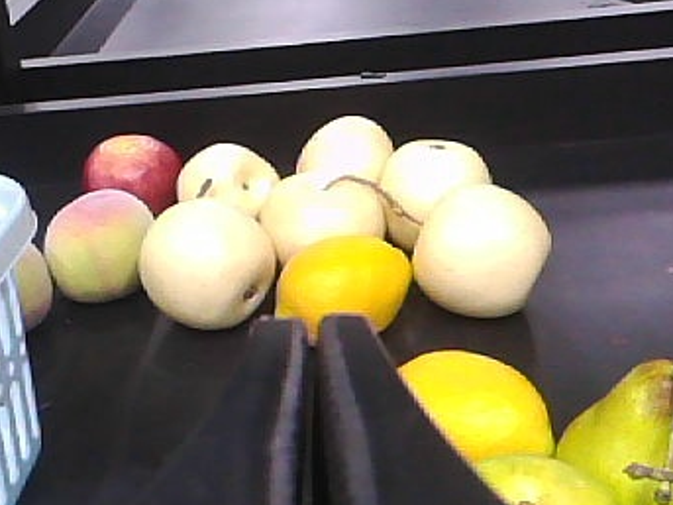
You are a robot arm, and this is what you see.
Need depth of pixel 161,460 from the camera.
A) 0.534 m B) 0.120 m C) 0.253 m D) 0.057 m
A
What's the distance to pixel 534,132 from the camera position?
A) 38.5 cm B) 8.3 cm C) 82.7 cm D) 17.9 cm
C
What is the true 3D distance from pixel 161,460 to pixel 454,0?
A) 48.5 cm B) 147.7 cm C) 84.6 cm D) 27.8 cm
C
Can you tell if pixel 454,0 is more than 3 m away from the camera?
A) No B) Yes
A
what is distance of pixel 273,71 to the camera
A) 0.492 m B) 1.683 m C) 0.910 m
C
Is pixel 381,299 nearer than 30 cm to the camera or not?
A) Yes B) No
B
